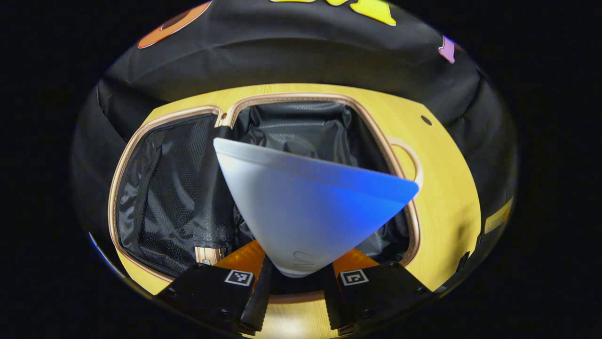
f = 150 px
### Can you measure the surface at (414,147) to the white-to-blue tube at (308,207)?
36.6 centimetres.

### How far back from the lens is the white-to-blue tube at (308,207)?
4.9 centimetres.

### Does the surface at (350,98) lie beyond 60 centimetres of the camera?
Nope.

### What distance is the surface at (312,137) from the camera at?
24.9 centimetres.

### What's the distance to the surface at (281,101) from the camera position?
22.2 centimetres.

